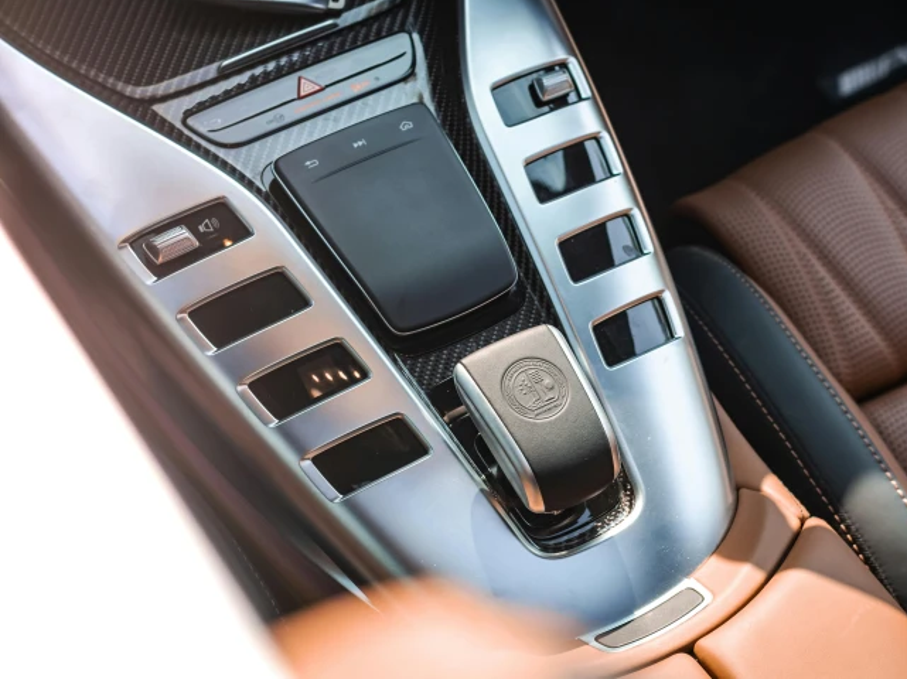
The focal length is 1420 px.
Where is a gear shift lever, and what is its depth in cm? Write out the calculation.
Location: (539, 419)
Edge pixels: (495, 343), (586, 498)
Size in pixels = √((586 - 495)² + (498 - 343)²) = 180 px
Actual size ≈ 8.2 cm
Depth = focal length · actual size / size in pixels = 1420 · 8.2 / 180 = 64.7 cm
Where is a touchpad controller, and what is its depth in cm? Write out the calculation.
Location: (402, 218)
Edge pixels: (328, 136), (481, 303)
Size in pixels = √((481 - 328)² + (303 - 136)²) = 226 px
Actual size ≈ 11.3 cm
Depth = focal length · actual size / size in pixels = 1420 · 11.3 / 226 = 71.0 cm
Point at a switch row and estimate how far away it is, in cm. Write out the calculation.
Location: (292, 371)
Edge pixels: (167, 221), (388, 476)
Size in pixels = √((388 - 167)² + (476 - 221)²) = 337 px
Actual size ≈ 16.2 cm
Depth = focal length · actual size / size in pixels = 1420 · 16.2 / 337 = 68.3 cm
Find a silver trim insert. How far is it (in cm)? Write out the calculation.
Location: (648, 608)
Edge pixels: (592, 645), (709, 592)
Size in pixels = √((709 - 592)² + (645 - 592)²) = 128 px
Actual size ≈ 5.9 cm
Depth = focal length · actual size / size in pixels = 1420 · 5.9 / 128 = 65.5 cm
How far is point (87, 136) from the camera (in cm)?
68.8
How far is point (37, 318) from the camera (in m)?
0.578
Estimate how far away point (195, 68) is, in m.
0.733
